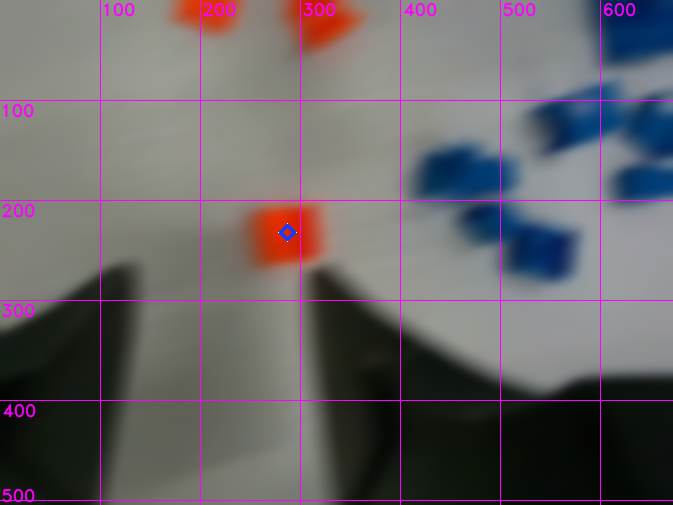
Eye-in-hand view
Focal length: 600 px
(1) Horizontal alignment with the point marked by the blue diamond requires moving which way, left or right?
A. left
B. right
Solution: B
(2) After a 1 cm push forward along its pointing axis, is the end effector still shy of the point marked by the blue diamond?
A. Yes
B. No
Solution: A
